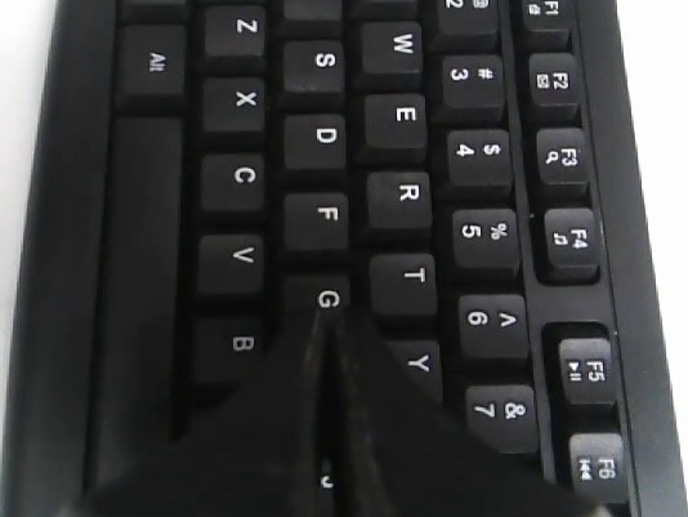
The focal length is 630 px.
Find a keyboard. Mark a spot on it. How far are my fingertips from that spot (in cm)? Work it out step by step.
Where the fingertips would meet: at (328, 387), depth ≈ 12.0 cm
Keyboard: at (299, 117), depth ≈ 14.9 cm
Ahead = object depth - fingertip depth = 14.9 - 12.0 = 2.9 cm
Right of the fingertips ≈ -0.6 cm
Down from the fingertips ≈ -5.5 cm
Distance = √(ahead² + right² + down²) = √(2.9² + (-0.6)² + (-5.5)²) = 6.2 cm
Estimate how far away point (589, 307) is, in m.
0.14
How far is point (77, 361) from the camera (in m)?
0.14
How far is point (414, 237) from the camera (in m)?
0.14
